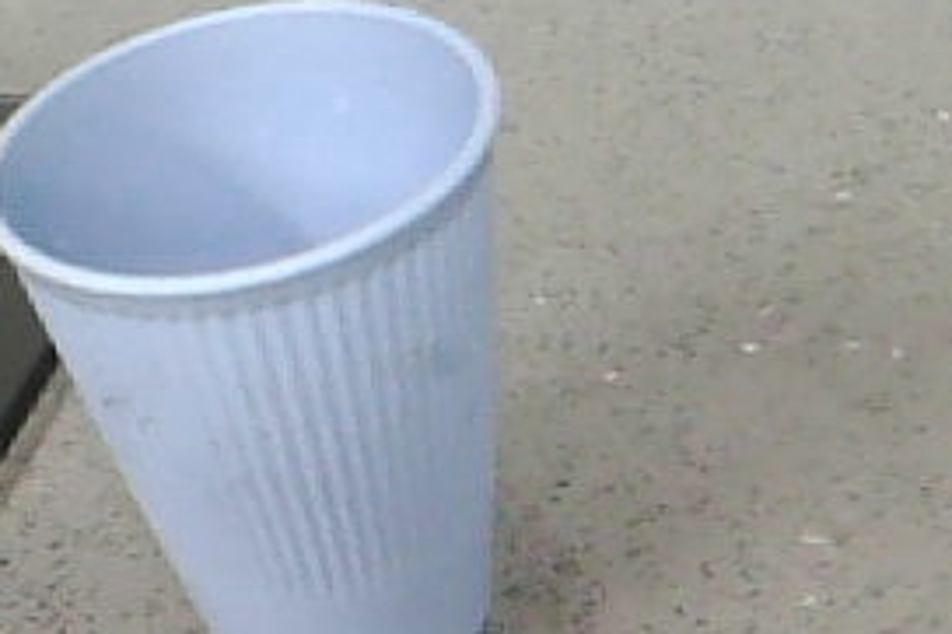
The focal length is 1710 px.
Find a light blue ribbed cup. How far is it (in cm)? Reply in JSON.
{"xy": [243, 218], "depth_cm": 30.7}
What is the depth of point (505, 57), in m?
0.485
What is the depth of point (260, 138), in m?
0.301
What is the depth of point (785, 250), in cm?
40.1
